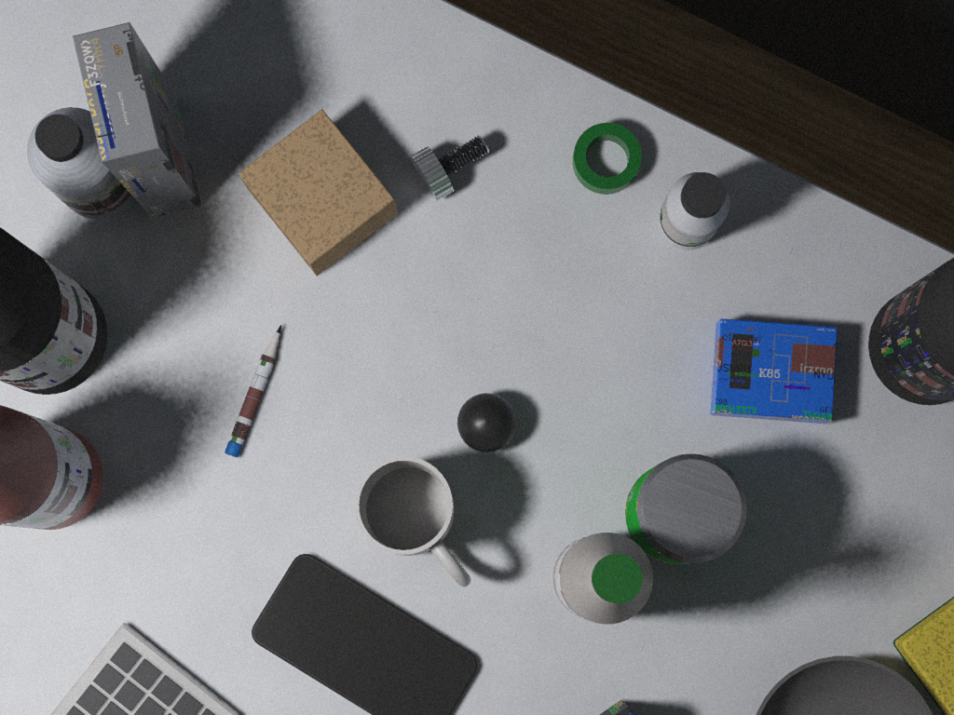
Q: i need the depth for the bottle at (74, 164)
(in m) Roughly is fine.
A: Around 1.3 meters.
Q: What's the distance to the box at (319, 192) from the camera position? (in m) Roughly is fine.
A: Around 1.3 meters.
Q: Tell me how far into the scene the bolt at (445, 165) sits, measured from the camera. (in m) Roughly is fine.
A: Around 1.4 meters.
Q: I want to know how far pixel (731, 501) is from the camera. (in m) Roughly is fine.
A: Around 1.3 meters.
